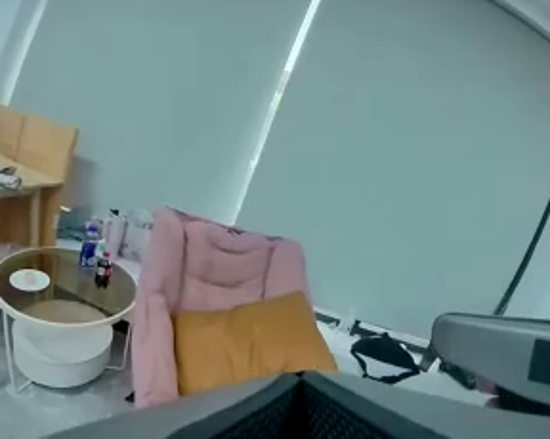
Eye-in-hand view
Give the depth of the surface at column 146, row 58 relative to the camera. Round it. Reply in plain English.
It's about 1.5 meters away.
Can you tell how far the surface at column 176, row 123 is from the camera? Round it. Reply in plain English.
1.5 meters from the camera.
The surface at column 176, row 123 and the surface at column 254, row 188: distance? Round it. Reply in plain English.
About 0.6 meters, straight-line.
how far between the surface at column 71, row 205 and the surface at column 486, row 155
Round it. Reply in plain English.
The distance is about 2.5 meters.
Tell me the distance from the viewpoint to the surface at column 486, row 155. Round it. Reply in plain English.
Somewhere near 1.4 meters.
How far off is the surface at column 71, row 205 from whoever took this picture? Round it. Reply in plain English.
Around 1.6 meters.
